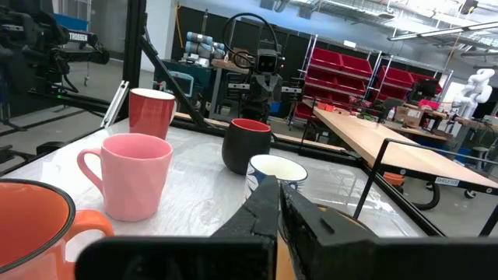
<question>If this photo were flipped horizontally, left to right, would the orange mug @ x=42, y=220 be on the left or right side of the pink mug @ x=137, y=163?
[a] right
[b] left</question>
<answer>a</answer>
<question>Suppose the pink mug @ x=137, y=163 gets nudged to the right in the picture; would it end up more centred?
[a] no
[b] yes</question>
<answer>b</answer>
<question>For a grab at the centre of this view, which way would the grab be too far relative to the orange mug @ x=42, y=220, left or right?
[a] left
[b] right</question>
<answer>b</answer>
